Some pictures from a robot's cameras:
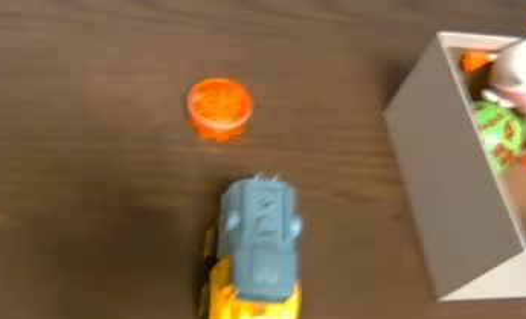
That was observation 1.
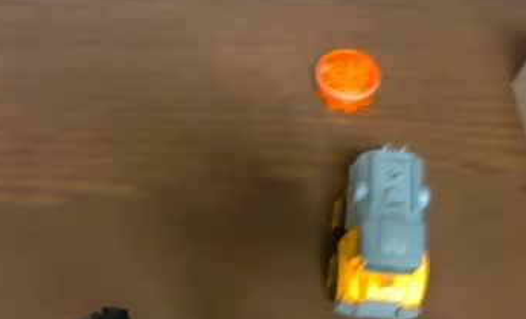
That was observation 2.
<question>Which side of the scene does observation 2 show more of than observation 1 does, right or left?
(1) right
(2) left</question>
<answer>2</answer>
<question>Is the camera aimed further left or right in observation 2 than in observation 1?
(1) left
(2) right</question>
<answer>1</answer>
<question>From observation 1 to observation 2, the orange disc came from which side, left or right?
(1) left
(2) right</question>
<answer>1</answer>
